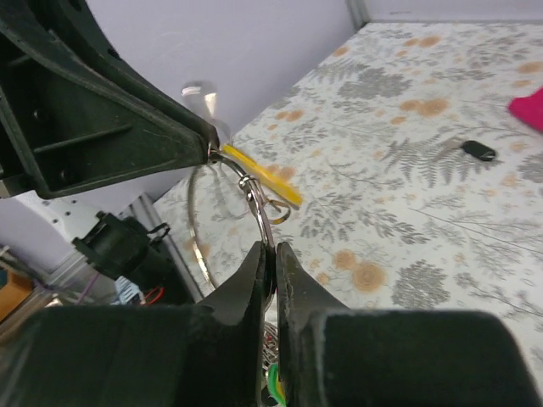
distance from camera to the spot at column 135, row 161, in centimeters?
Close to 16.0 cm.
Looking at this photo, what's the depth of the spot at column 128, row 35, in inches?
About 25.7 in from the camera.
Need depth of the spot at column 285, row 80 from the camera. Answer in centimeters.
Looks like 86.7 cm.
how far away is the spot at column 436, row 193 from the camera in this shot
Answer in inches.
The depth is 16.7 in.
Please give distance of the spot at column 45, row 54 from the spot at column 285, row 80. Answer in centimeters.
Roughly 78.1 cm in a straight line.
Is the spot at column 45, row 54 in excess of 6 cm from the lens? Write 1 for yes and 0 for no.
1
